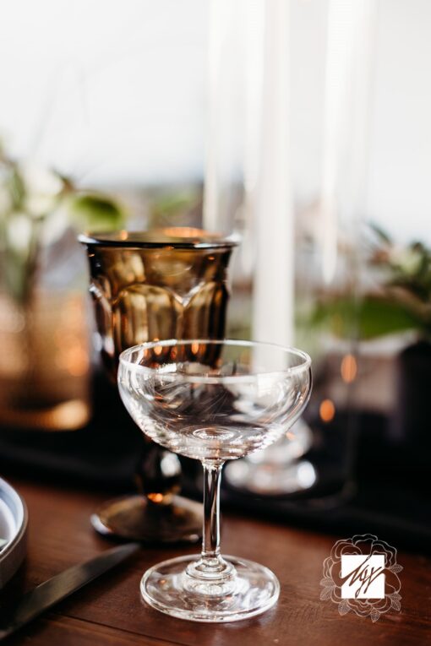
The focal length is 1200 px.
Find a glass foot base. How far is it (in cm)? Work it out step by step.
Location: (210, 603)
Edge pixels: (140, 589), (279, 593)
Span in pixels = sqrt((279 - 140)^2 + (593 - 589)^2) = 139 px
Physical span: about 6.9 cm
Depth = focal length * physical span / span in pixels = 1200 * 6.9 / 139 = 59.6 cm
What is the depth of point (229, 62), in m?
0.845
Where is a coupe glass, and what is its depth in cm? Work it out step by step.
Location: (212, 433)
Edge pixels: (210, 621), (215, 342)
Span in pixels = sqrt((215 - 210)^2 + (621 - 342)^2) = 279 px
Physical span: about 13.5 cm
Depth = focal length * physical span / span in pixels = 1200 * 13.5 / 279 = 58.1 cm
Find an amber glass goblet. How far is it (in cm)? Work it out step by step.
Location: (148, 313)
Edge pixels: (150, 541), (160, 230)
Span in pixels = sqrt((160 - 150)^2 + (541 - 230)^2) = 311 px
Physical span: about 17.1 cm
Depth = focal length * physical span / span in pixels = 1200 * 17.1 / 311 = 66.0 cm
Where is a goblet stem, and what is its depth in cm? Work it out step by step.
Location: (211, 558)
Edge pixels: (211, 462), (211, 595)
Span in pixels = 595 - 462 = 133 px
Physical span: about 6.7 cm
Depth = focal length * physical span / span in pixels = 1200 * 6.7 / 133 = 60.5 cm
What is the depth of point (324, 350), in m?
0.860
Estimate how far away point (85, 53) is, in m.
1.202
